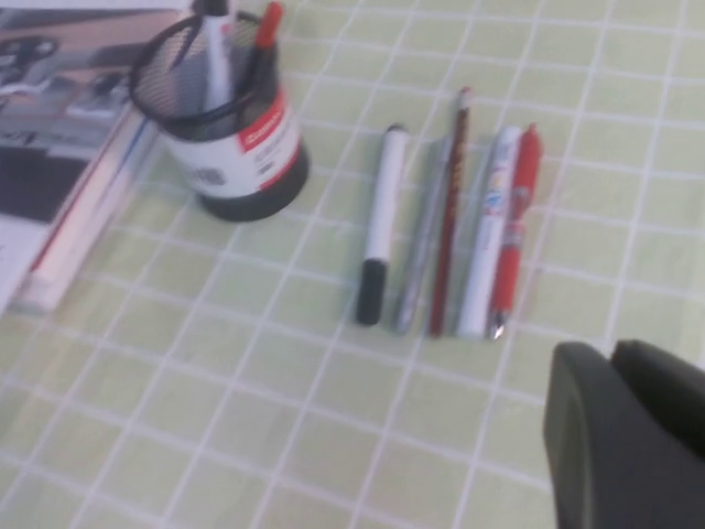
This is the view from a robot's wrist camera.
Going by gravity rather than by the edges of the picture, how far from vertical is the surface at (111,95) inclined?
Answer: 89°
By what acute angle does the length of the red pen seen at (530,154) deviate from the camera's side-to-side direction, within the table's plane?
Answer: 75°
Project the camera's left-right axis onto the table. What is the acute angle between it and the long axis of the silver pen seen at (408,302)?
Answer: 76°
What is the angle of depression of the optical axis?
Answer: 56°
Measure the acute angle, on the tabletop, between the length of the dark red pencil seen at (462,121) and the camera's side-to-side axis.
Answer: 80°
